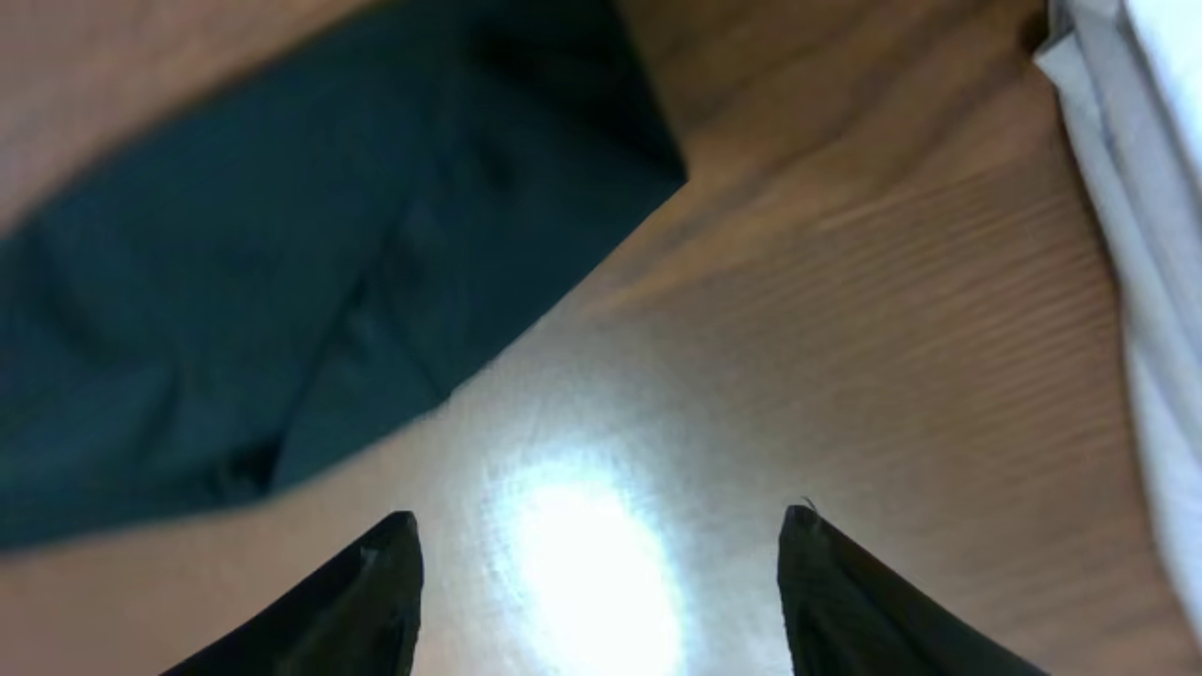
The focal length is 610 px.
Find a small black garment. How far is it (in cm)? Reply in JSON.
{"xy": [290, 265], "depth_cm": 18.8}
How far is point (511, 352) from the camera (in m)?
0.195
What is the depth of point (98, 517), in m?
0.213
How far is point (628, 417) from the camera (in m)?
0.196
